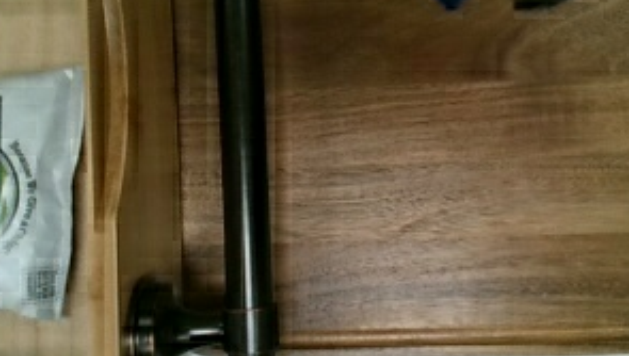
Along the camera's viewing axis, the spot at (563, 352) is 0.349m out.
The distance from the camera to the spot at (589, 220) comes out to 0.352m.
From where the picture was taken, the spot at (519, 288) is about 0.353m away.
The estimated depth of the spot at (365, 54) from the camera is 0.369m.
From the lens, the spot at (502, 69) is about 0.361m away.
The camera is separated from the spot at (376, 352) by 0.358m.
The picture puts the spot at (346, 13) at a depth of 0.371m.
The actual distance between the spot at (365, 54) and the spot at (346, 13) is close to 0.026m.
